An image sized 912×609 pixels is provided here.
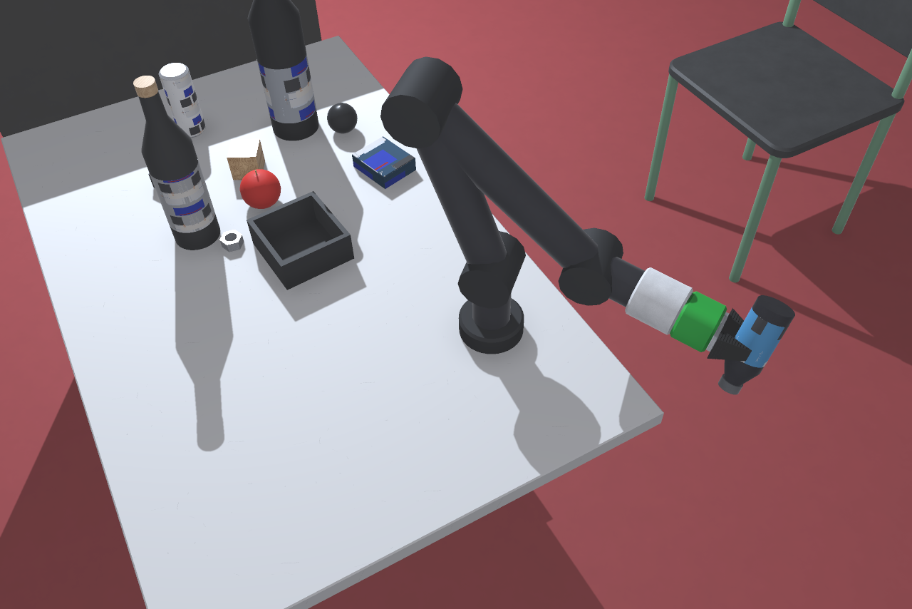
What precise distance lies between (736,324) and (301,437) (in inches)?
24.09

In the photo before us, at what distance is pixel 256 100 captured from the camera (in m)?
1.661

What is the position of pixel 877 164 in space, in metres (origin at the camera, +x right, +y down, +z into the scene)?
(1.308, -0.434, 2.589)

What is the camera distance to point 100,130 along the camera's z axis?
160.7cm

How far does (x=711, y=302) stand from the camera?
112.5 cm

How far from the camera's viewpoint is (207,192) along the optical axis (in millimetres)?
1347

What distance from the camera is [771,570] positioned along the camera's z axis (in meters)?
1.746

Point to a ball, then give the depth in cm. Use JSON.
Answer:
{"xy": [342, 118], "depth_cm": 154.2}

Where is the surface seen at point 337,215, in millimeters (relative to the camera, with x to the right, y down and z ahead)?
(-204, -154, 1436)

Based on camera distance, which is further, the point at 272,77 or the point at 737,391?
the point at 272,77

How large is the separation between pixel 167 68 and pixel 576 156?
57.19 inches

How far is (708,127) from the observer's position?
2727 millimetres

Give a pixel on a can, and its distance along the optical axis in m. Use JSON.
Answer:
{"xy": [182, 98], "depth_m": 1.517}

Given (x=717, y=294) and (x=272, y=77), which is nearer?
(x=272, y=77)

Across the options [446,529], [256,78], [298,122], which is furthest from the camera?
[256,78]

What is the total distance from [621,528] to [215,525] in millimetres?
1025

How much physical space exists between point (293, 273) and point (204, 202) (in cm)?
19.0

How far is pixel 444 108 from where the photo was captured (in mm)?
962

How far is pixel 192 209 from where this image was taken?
1326 mm
